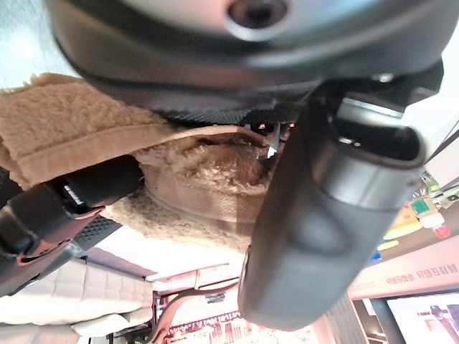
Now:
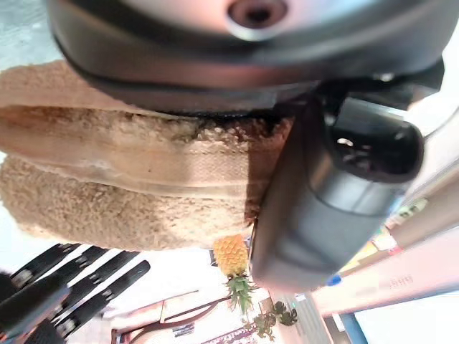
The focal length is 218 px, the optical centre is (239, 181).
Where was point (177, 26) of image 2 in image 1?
on the gripper
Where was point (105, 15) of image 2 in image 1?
on the gripper
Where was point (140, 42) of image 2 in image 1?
on the gripper
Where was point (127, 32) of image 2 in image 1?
on the gripper
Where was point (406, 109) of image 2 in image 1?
on the gripper
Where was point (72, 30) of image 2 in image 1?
on the gripper
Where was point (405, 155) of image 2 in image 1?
on the gripper
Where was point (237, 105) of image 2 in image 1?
on the gripper
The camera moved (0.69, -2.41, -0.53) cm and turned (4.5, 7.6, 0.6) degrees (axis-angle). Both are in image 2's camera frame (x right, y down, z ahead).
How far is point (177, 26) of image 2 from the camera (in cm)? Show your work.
Same point in image 1: it moves with the camera, so can't triangulate
Depth by eye ≈ 4.3 cm
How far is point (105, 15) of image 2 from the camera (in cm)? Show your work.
Same point in image 1: it moves with the camera, so can't triangulate
Depth by eye ≈ 4.2 cm
